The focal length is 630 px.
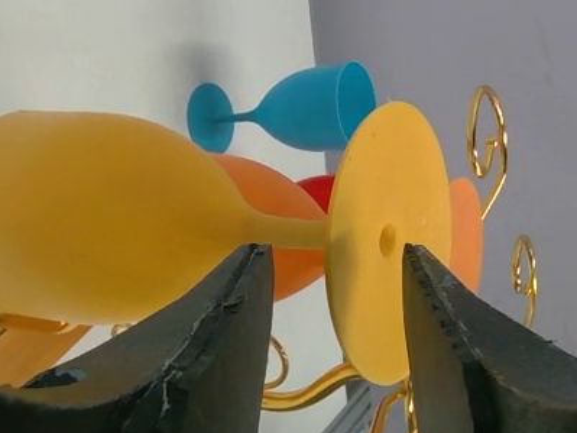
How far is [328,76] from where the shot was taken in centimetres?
54.4

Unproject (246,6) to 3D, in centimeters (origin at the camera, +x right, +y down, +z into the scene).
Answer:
(-4.7, -23.6, 70.1)

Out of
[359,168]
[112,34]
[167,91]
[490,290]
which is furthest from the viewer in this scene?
[490,290]

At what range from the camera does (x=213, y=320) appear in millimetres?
96

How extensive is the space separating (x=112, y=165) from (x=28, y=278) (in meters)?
0.05

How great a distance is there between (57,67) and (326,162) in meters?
0.45

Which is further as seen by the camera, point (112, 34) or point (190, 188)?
point (112, 34)

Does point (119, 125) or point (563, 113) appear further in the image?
point (563, 113)

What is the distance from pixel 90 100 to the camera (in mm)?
519

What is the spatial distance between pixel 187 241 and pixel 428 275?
9.8 centimetres

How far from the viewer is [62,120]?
0.23 meters

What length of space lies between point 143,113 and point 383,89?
393 millimetres

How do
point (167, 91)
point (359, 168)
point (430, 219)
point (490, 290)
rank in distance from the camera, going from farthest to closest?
point (490, 290) → point (167, 91) → point (430, 219) → point (359, 168)

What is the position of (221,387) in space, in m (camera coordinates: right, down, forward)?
(-0.009, 0.023, 0.088)

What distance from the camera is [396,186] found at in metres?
0.17

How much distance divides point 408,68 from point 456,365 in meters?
0.79

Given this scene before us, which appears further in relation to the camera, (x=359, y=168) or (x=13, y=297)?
(x=13, y=297)

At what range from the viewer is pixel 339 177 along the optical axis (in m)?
0.15

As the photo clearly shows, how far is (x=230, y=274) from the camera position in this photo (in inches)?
4.68

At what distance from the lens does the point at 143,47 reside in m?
0.57

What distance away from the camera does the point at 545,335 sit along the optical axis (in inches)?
32.43

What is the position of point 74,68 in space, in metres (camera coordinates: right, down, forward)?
(-0.168, -0.117, 0.504)
